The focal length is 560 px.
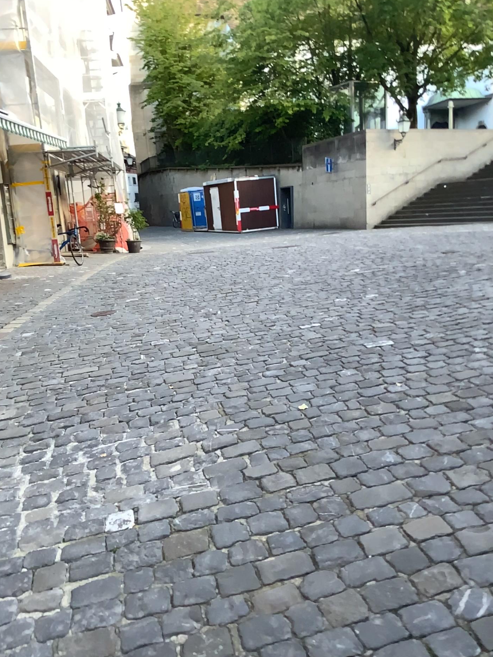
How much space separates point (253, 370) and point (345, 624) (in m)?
2.43

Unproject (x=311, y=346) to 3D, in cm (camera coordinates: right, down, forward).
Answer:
(51, 14, 445)

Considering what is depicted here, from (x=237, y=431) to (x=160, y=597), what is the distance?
1.26 meters

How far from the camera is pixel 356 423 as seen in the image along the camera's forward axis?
9.79 ft

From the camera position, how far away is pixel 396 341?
4.29 m

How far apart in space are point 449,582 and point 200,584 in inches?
32.0

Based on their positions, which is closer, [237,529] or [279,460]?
[237,529]

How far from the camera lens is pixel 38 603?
194cm

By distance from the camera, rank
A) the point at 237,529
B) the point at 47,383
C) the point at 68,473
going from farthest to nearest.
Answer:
1. the point at 47,383
2. the point at 68,473
3. the point at 237,529

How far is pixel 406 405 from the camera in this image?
3127 mm

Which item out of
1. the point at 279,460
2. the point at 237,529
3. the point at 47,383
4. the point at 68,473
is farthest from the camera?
the point at 47,383

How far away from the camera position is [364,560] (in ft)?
6.34

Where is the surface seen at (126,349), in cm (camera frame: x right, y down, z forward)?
(-106, 18, 496)

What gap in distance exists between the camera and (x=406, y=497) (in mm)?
2258

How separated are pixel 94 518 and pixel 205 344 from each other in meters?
2.54

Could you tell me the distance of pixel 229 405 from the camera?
11.4 ft

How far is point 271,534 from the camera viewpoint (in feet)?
7.02

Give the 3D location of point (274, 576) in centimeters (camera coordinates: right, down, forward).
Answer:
(9, 84, 192)

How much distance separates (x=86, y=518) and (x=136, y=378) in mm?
1797

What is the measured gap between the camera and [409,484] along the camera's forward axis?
2348 millimetres

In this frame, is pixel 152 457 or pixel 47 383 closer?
pixel 152 457

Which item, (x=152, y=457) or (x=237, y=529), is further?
(x=152, y=457)

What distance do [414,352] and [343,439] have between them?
1.42m
